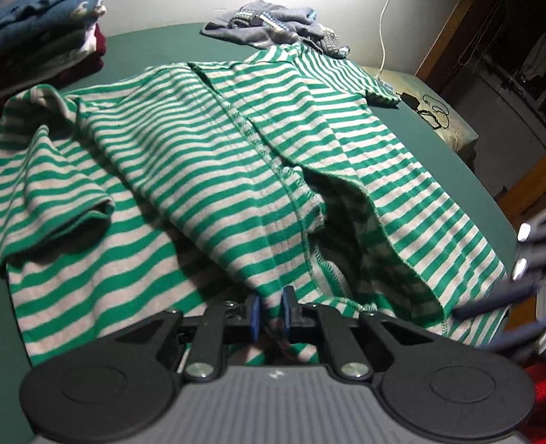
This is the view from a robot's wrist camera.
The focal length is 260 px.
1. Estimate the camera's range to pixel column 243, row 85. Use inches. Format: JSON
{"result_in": 11.4}
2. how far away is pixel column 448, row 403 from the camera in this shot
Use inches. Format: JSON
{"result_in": 1.4}
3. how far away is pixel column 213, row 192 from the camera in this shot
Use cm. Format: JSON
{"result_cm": 17.3}
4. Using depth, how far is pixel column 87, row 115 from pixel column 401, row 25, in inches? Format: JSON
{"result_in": 45.4}
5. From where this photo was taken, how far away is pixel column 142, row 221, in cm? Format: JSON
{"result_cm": 18.0}
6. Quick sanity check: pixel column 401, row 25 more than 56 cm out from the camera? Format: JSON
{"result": true}
